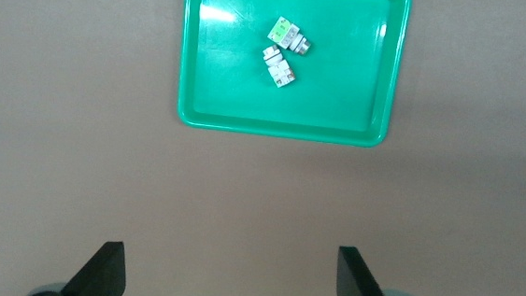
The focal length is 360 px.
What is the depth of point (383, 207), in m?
0.63
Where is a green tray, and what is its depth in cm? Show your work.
Position in the image: (351, 19)
Opposite edges: (183, 42), (398, 66)
Apparent span = sqrt((398 - 183)^2 + (66 - 42)^2) = 216 px
True span ≈ 33.5 cm
Distance from the camera = focal length * true span / apparent span = 360 * 33.5 / 216 = 55.8 cm
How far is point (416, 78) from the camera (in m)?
0.58
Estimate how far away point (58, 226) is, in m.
0.66
